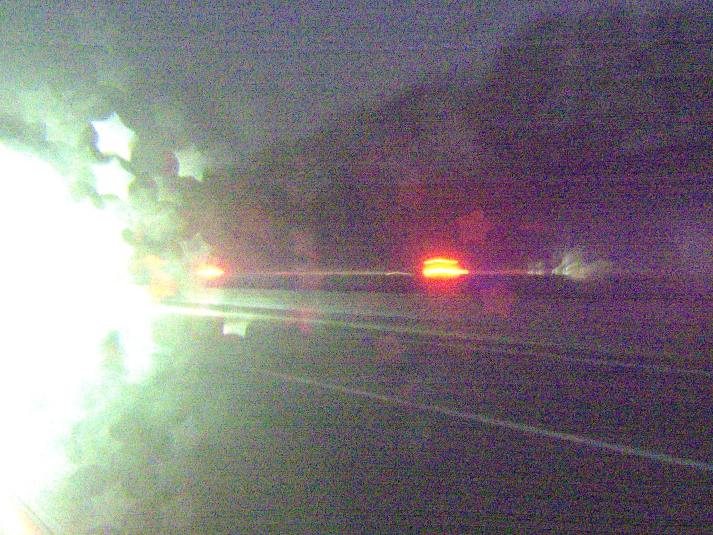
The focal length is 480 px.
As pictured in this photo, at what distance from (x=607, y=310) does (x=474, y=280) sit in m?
3.89

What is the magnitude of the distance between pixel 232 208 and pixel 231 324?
2540 inches

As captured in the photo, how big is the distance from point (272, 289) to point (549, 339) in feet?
28.7

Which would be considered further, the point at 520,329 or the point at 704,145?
the point at 704,145

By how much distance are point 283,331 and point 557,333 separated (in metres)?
6.28

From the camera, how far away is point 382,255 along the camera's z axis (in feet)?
156

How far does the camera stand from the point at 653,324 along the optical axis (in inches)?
336

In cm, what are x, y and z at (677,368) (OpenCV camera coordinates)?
(468, 143, 721)

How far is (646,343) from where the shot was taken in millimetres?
8483

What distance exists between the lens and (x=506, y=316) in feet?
33.4

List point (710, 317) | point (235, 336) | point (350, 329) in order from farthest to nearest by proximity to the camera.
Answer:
point (350, 329) → point (235, 336) → point (710, 317)

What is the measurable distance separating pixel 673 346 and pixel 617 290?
4.22 feet

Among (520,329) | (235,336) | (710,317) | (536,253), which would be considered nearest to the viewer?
(710,317)

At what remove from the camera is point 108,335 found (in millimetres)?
11201

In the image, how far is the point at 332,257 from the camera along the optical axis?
5103cm

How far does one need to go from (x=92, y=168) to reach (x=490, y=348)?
28.9 feet

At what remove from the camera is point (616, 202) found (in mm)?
35764

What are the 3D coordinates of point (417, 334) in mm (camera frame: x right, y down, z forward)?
(1412, 1532, 11285)

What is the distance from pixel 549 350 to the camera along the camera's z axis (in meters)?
9.49

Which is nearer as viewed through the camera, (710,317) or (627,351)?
(710,317)

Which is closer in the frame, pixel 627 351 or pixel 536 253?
pixel 627 351

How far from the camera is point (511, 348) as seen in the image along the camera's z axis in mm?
10035

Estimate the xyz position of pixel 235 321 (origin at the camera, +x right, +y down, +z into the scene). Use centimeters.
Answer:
(-396, 172, 1538)
